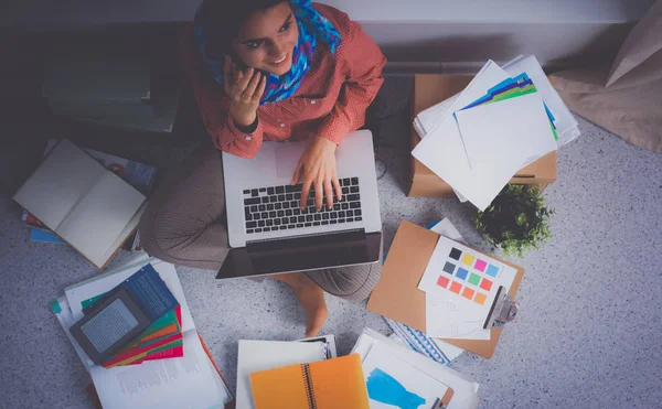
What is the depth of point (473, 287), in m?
1.39
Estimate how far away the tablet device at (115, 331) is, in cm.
140.7
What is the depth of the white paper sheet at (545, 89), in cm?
122.3
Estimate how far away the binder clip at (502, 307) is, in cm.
133.5
